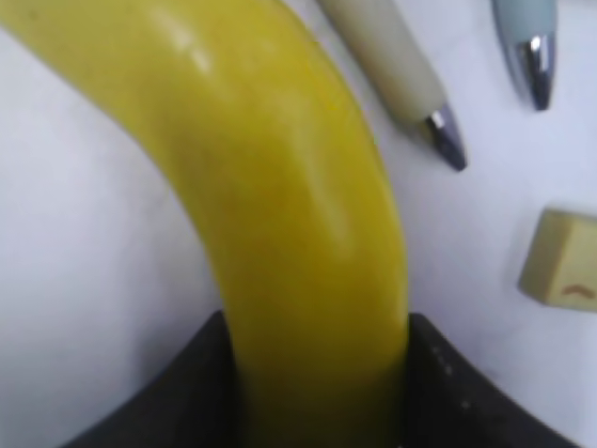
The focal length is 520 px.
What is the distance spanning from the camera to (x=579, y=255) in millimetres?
119

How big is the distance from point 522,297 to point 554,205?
2.4 cm

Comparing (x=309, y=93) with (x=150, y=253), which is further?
(x=150, y=253)

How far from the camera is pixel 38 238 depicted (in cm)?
10.8

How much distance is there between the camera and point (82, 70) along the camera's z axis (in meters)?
0.09

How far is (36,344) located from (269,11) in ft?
0.28

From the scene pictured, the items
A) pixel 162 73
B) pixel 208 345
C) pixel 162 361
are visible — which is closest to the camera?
pixel 162 73

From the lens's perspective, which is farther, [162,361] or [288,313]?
[162,361]

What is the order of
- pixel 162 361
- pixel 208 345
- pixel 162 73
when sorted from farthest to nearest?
pixel 162 361, pixel 208 345, pixel 162 73

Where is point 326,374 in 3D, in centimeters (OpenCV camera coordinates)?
(0.5, 2.7, 9.4)

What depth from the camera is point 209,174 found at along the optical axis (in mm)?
84

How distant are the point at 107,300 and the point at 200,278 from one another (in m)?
0.02

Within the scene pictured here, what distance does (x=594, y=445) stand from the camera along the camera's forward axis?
0.493 ft

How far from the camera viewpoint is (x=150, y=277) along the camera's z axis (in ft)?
0.37

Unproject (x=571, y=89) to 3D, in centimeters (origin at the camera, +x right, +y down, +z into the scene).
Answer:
(6.2, -3.0, 11.8)

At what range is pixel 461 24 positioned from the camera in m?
0.11

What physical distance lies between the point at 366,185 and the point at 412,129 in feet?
0.11

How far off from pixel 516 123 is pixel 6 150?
0.350 ft

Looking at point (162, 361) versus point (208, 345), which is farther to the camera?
point (162, 361)

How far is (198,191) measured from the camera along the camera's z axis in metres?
0.09

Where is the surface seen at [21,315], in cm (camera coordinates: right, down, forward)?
(-5.8, 1.9, 11.2)

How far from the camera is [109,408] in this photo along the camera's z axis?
12.1cm

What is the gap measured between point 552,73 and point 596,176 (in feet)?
0.10
